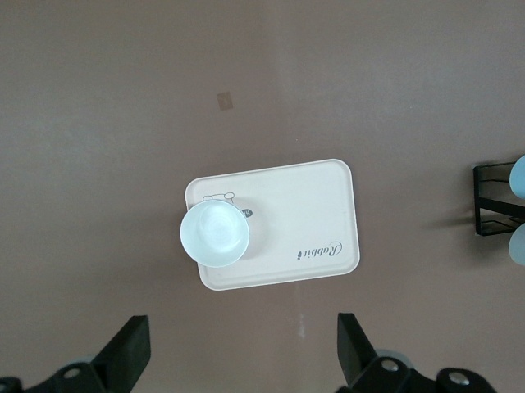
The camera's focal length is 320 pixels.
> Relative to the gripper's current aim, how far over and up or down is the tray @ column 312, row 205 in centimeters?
9.7 to the right, 1.5 up
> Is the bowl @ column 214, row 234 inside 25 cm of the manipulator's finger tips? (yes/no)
no
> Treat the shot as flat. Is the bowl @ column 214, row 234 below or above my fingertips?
above
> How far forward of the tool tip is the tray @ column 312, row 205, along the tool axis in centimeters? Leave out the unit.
43.0
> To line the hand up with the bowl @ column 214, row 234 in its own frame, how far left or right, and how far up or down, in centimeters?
8.4 to the left, 3.8 down
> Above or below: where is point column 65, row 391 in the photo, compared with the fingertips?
below
